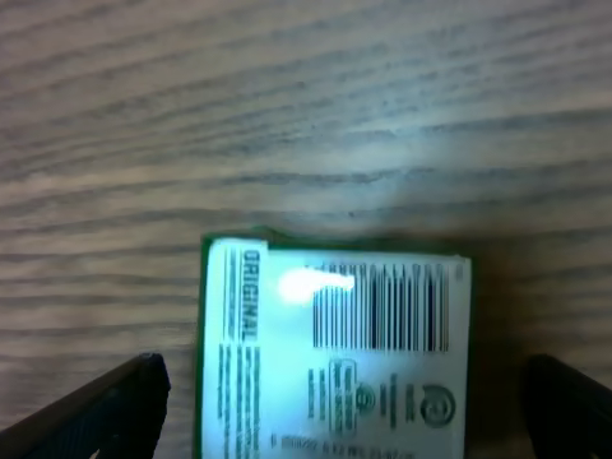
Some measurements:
Q: How should I move — left/right, up/down — so the gripper aims at the green-and-white packet?
A: 0.1 cm left and 1.8 cm up
Q: Tell me the distance from the viewpoint to the green-and-white packet.
A: Approximately 7.6 cm
